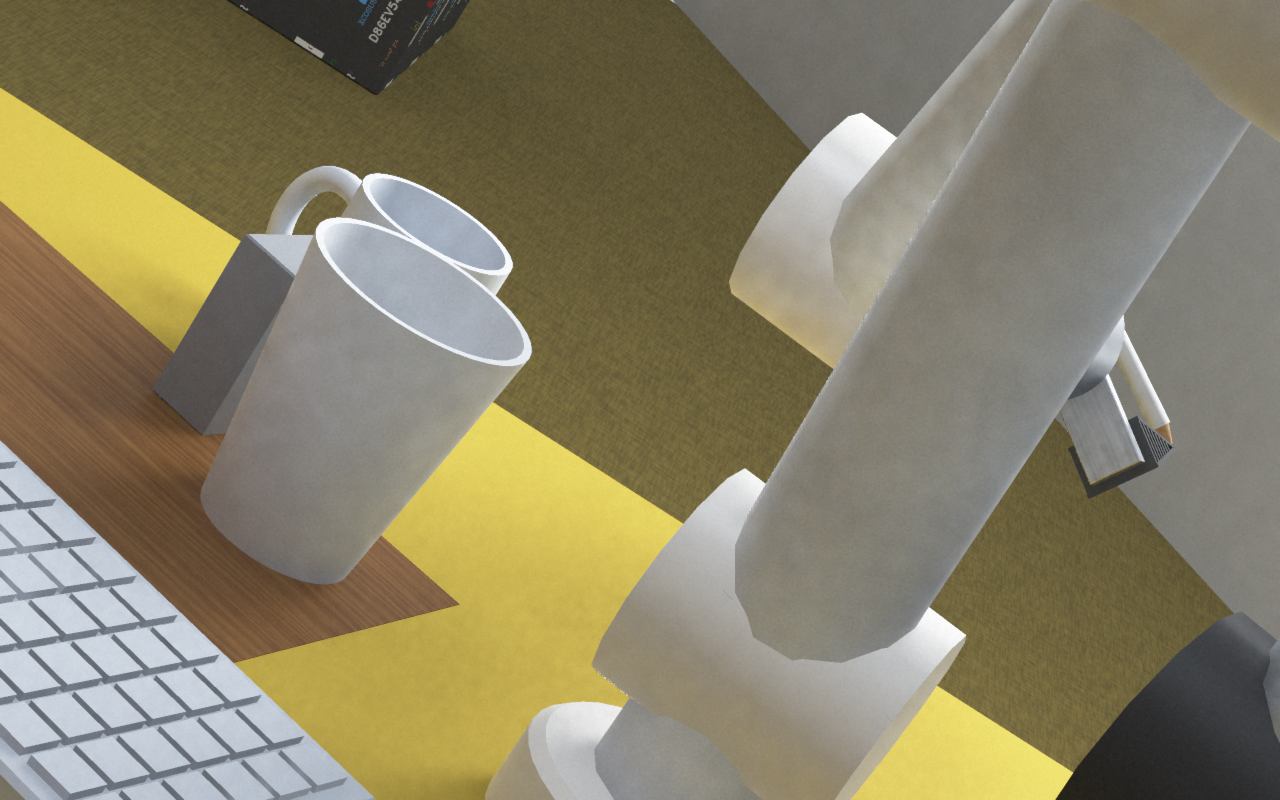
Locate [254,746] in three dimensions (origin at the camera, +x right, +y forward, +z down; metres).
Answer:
(-0.112, 0.896, 0.101)

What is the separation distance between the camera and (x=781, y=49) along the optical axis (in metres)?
5.206

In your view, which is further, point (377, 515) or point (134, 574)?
point (377, 515)

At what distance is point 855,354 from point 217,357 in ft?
0.992

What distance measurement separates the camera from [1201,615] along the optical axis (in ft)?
13.446

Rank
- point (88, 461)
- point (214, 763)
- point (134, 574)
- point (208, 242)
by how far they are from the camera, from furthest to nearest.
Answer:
point (208, 242) → point (88, 461) → point (134, 574) → point (214, 763)

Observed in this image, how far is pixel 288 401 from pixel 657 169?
11.362ft

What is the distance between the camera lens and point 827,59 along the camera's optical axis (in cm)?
511.0

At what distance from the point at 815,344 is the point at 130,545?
0.830ft

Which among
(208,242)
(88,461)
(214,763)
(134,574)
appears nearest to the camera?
(214,763)

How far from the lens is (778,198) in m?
1.070

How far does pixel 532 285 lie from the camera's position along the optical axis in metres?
3.710

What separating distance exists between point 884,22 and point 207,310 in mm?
4013

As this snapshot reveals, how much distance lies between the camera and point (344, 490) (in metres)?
1.025

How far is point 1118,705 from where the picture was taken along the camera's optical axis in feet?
11.836

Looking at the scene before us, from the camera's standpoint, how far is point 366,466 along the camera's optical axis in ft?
3.350

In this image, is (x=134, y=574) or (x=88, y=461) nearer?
(x=134, y=574)

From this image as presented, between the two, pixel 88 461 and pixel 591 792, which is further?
pixel 88 461

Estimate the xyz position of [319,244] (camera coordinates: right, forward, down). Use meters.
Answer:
(-0.106, 1.015, -0.051)

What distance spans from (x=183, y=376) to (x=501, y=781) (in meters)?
0.218

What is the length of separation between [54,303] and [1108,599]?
293.6 centimetres

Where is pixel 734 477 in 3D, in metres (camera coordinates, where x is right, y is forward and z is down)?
(0.029, 0.951, 0.024)

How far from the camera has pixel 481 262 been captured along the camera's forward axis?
1.190 m
